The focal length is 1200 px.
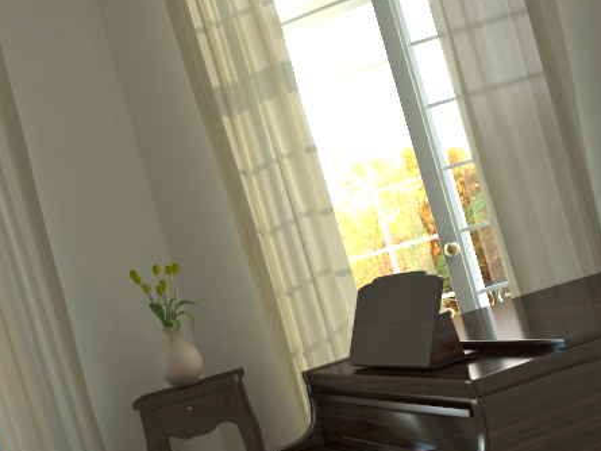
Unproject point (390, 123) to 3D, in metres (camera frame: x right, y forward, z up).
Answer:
(0.43, 5.82, 0.49)

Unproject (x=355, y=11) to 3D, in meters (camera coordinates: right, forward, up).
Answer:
(0.27, 5.84, 1.03)

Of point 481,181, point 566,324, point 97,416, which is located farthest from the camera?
point 97,416

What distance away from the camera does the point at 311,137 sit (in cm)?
548

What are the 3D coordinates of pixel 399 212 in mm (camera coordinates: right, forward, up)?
(478, 5851, 61)

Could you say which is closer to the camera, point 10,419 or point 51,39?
point 10,419

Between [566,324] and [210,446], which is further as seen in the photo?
[210,446]

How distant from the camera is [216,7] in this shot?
5591 millimetres

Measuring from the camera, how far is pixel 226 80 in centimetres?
566

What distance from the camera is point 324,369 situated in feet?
14.3

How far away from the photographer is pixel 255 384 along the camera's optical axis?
5.95 m

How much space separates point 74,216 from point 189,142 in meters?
0.69

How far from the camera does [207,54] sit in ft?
18.6

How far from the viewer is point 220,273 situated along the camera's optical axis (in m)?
5.97

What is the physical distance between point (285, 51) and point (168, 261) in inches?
51.1

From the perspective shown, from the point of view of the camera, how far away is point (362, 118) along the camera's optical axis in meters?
5.89

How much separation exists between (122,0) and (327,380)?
2.68 metres

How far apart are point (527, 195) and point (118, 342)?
2.21m

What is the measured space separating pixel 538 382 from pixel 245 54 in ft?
9.50

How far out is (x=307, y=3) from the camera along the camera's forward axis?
19.5ft

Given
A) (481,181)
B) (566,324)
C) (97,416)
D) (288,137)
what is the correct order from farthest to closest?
(97,416)
(288,137)
(481,181)
(566,324)

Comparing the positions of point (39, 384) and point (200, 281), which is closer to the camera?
point (39, 384)

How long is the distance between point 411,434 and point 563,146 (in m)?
1.85
